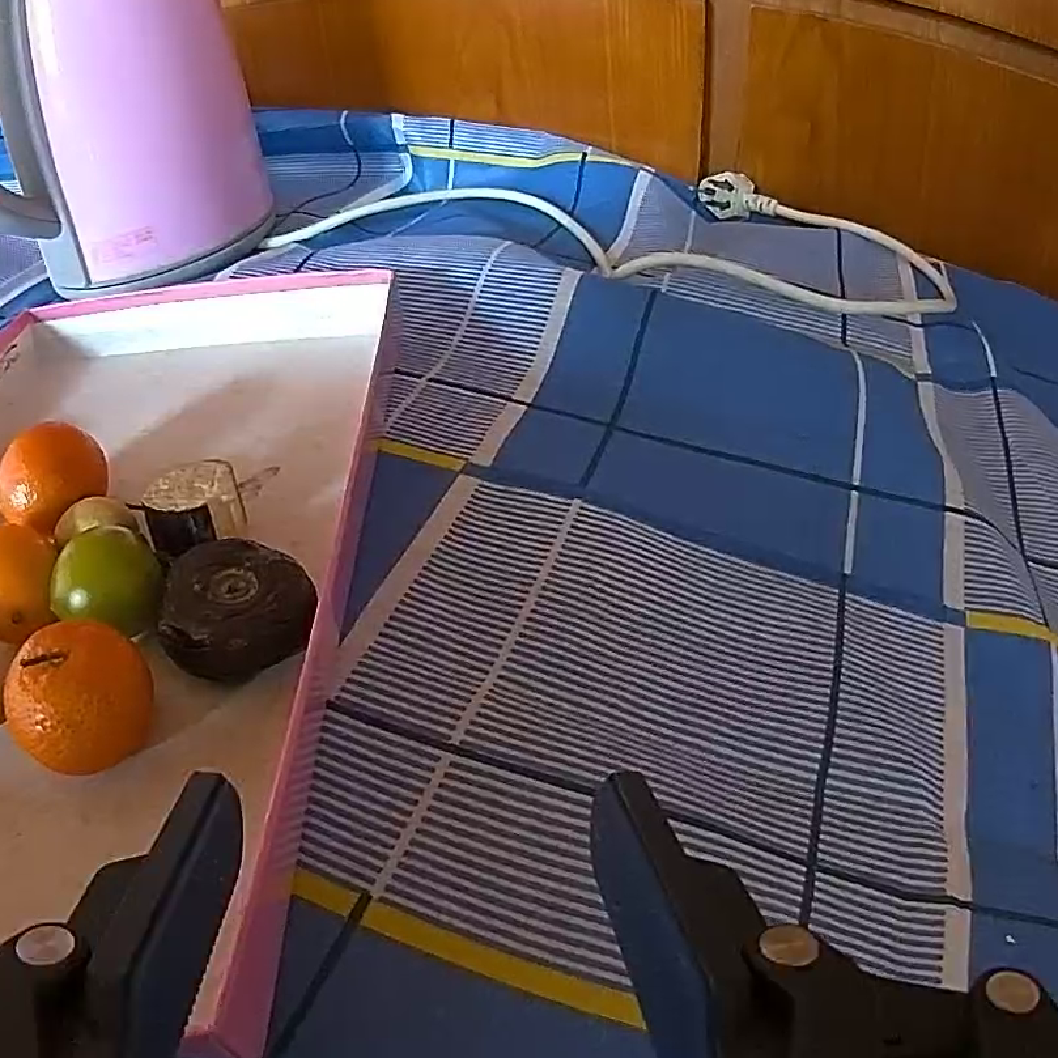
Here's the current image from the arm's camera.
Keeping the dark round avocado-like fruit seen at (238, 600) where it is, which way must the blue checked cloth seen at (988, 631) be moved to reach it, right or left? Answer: left
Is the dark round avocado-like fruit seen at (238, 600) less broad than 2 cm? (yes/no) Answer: no
